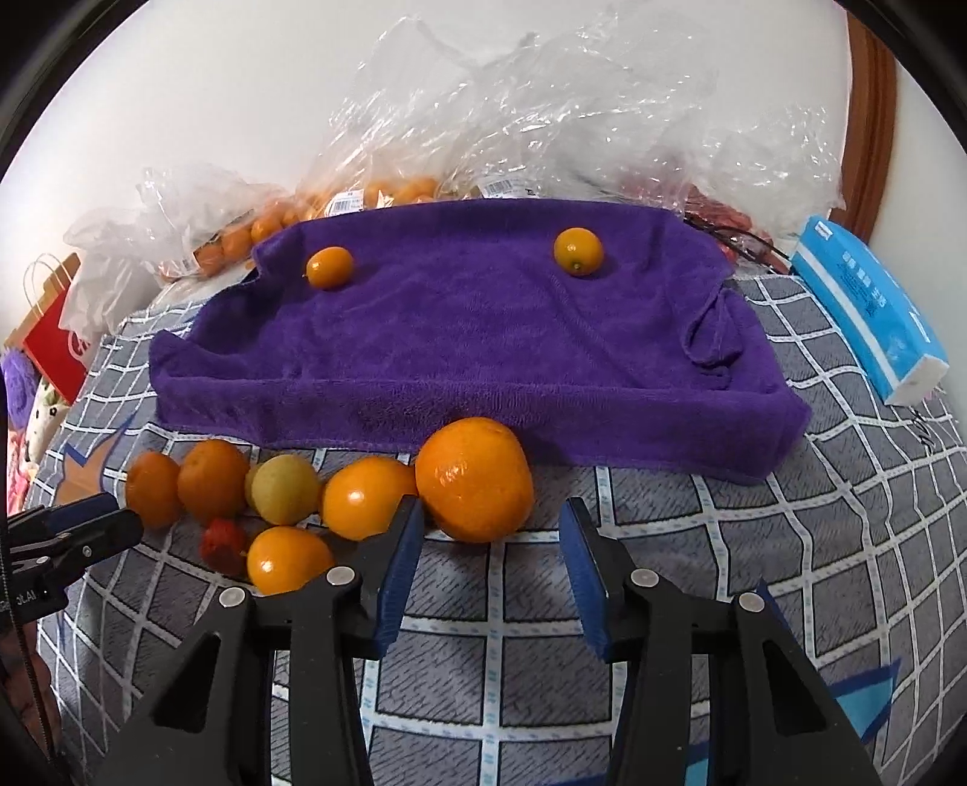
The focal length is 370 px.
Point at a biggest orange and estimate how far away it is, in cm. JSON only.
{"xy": [475, 481], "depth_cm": 11.1}
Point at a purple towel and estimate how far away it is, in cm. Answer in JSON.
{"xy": [472, 339], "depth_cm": 19.9}
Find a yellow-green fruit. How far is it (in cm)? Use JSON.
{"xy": [284, 490], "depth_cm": 11.8}
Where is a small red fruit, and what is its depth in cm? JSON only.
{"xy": [224, 542], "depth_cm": 11.6}
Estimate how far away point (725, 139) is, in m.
0.27
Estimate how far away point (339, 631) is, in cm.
6.0
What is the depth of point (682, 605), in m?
0.06
